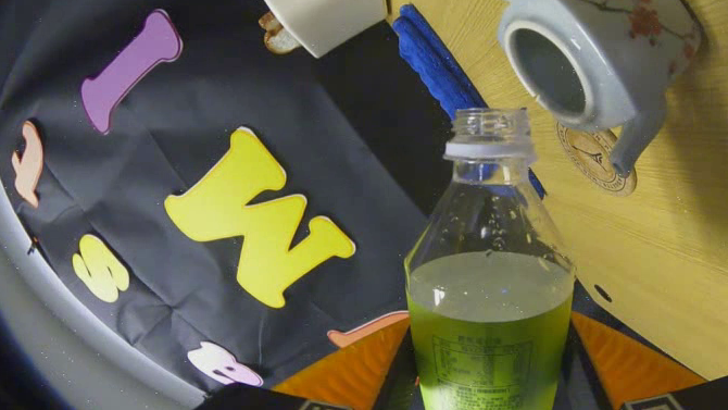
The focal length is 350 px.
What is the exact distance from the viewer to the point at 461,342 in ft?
0.318

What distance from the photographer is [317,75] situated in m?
0.593

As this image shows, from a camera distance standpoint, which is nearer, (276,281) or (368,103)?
(368,103)

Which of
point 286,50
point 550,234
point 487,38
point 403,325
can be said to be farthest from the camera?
point 286,50

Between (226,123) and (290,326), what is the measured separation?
0.522m

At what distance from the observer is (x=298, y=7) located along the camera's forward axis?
368mm

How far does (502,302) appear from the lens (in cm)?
9.2

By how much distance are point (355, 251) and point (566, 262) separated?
2.006ft

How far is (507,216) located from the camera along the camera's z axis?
9.8cm

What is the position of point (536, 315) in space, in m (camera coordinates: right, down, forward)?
(0.049, 0.039, 0.090)

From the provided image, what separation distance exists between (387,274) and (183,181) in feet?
1.607

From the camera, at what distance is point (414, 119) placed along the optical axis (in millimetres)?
603

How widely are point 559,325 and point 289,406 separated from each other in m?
0.088

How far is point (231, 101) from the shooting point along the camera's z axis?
620 mm

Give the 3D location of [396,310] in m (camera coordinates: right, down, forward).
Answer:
(0.058, 0.261, 0.733)

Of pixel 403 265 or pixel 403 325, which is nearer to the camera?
pixel 403 325

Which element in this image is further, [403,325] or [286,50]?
[286,50]

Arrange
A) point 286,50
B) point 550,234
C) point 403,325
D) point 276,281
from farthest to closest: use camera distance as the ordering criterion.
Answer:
point 276,281, point 286,50, point 403,325, point 550,234

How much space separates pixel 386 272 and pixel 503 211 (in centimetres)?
62.6

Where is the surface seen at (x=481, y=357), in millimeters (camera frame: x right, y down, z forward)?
(33, 55, 95)

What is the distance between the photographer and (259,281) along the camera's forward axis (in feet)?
2.451

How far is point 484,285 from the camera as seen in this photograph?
95mm

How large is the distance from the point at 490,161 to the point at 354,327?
746 mm
